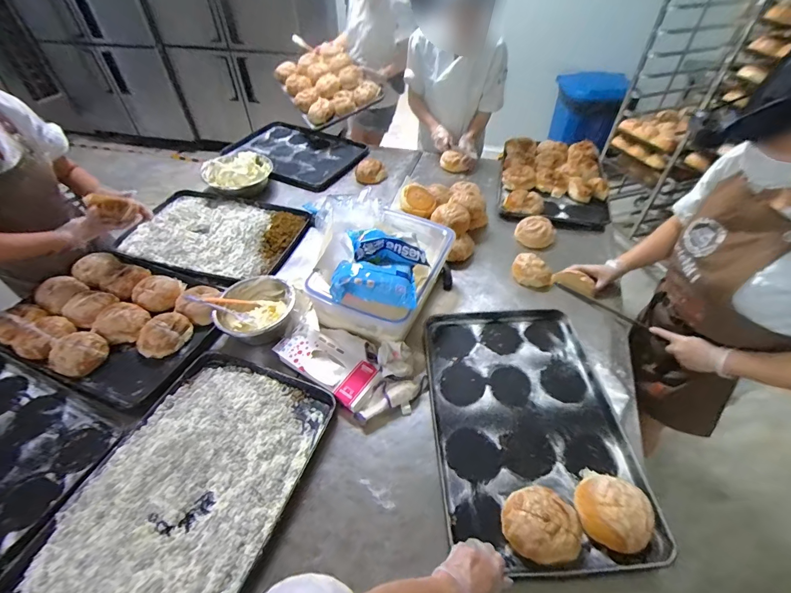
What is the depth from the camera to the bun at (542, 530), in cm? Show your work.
Edge pixels: (501, 525), (581, 525)
Physical span across the line of sight ≈ 14.5 cm
Span in the image = 581 − 501 = 80 px
Focal length ≈ 380 px
Distance = focal length × physical span / span in the image = 380 × 14.5 / 80 = 68.9 cm
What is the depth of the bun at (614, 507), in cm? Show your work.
Edge pixels: (614, 476), (614, 551)
Physical span across the line of sight ≈ 13.9 cm
Span in the image = 551 − 476 = 75 px
Distance = focal length × physical span / span in the image = 380 × 13.9 / 75 = 70.4 cm
